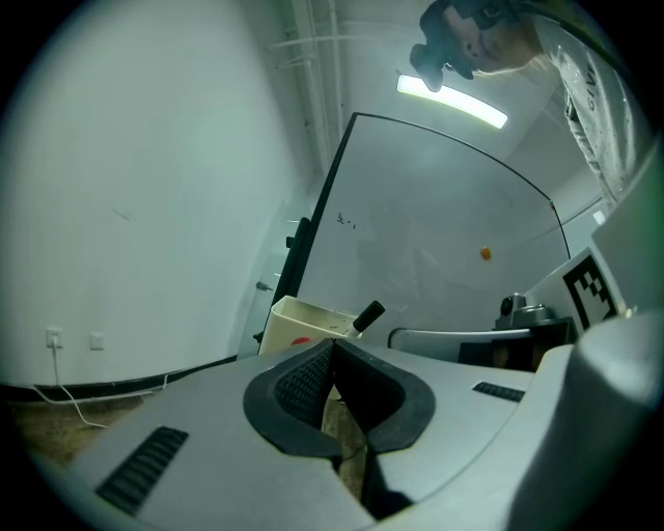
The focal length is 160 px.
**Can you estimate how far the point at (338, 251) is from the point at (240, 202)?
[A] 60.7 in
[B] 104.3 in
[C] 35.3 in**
[A] 60.7 in

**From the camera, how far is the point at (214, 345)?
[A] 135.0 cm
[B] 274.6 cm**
[A] 135.0 cm

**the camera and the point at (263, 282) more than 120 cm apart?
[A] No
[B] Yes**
[B] Yes

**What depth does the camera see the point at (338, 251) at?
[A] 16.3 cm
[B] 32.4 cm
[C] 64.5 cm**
[B] 32.4 cm

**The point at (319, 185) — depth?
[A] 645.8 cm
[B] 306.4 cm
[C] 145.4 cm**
[B] 306.4 cm

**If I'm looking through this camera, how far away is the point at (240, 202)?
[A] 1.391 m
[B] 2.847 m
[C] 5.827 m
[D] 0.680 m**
[A] 1.391 m

